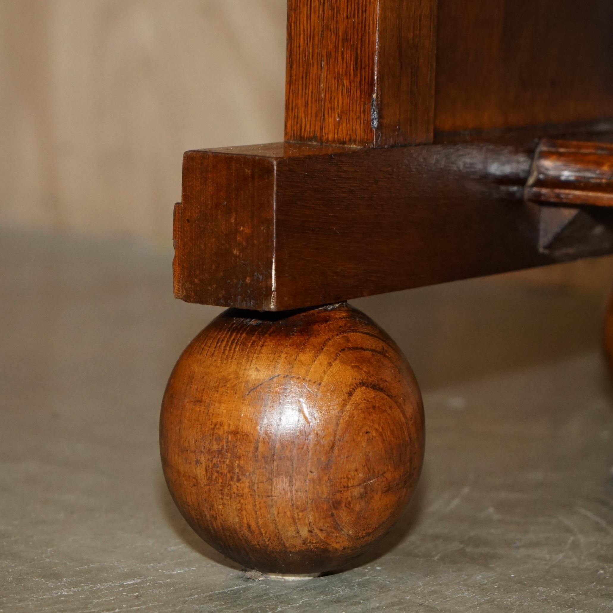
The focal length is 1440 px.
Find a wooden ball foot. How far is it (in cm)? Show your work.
Location: (292, 436)
Edge pixels: (257, 569), (325, 307)
Size in pixels = √((325 - 257)² + (569 - 307)²) = 271 px
Actual size ≈ 10.5 cm
Depth = focal length · actual size / size in pixels = 1440 · 10.5 / 271 = 55.8 cm
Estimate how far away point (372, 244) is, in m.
0.590
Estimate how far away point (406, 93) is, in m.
0.601
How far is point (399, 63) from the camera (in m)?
0.594
